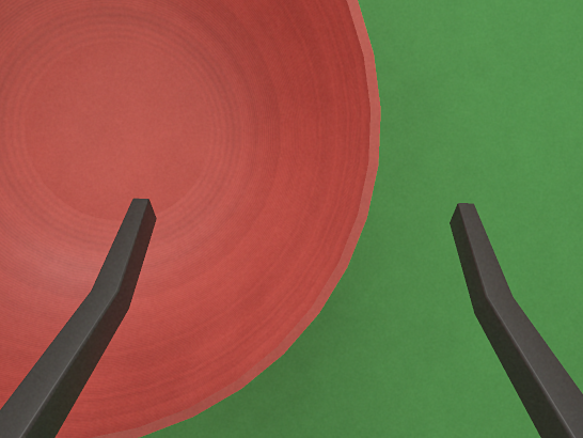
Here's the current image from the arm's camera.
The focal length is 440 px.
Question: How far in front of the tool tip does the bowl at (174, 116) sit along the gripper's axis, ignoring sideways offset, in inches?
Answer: 2.5 in.

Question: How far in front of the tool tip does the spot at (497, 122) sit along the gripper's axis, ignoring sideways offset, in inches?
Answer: 3.2 in.

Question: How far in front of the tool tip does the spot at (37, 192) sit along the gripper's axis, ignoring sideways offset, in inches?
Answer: 1.5 in.

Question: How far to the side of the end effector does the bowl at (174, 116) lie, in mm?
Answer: Left by 54 mm.

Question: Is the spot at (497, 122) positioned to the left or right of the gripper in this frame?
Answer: Right.

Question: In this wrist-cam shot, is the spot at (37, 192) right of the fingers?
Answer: Nope.

